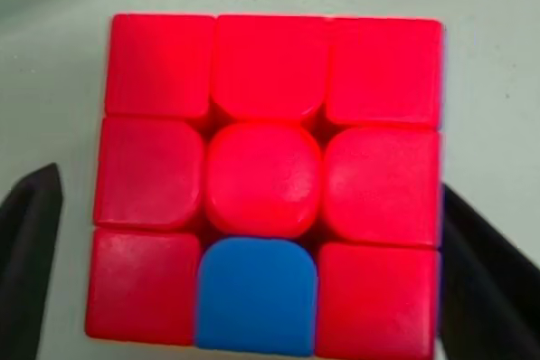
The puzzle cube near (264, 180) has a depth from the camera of 0.096 m.
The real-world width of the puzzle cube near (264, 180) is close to 0.056 m.
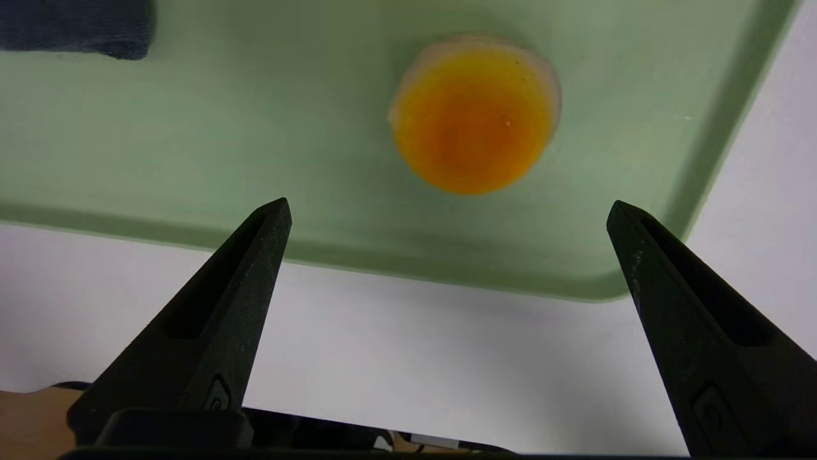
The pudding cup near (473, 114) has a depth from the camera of 0.139 m.
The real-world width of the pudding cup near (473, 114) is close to 0.055 m.
